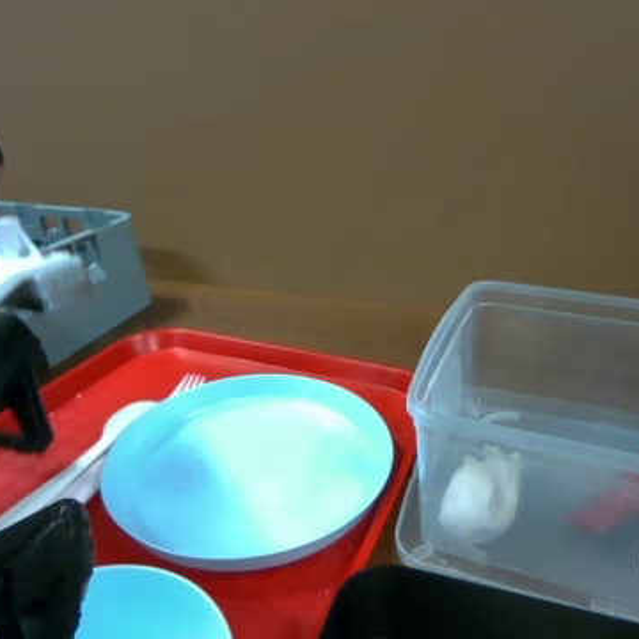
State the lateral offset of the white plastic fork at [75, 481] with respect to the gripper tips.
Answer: Probably 189 mm to the left.
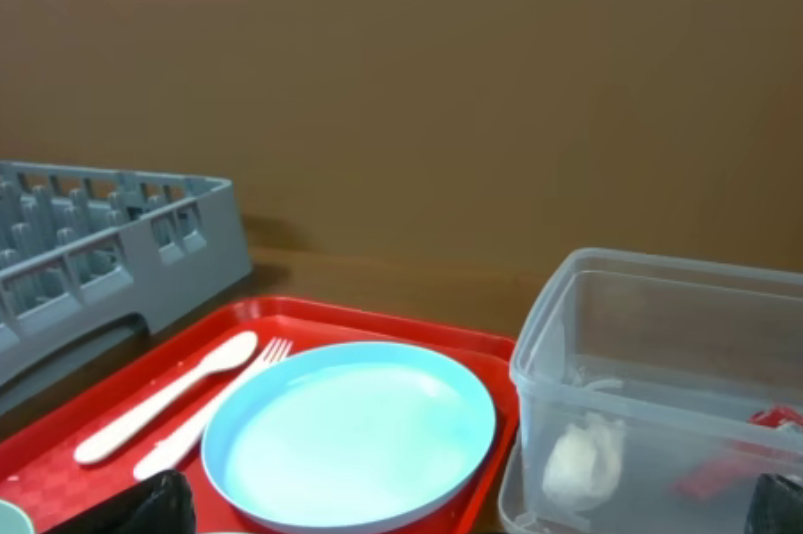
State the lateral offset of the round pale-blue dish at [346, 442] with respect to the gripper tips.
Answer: Probably 83 mm to the left.
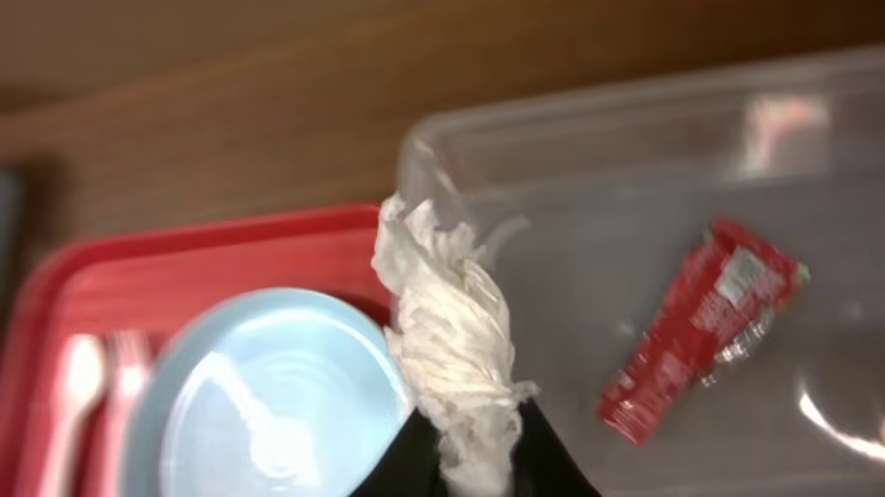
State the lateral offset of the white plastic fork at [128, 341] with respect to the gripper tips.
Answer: Probably 234 mm to the left.
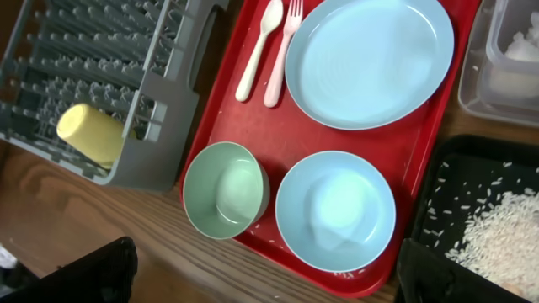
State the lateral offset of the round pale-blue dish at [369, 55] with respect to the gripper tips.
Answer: Probably 122 mm to the right.
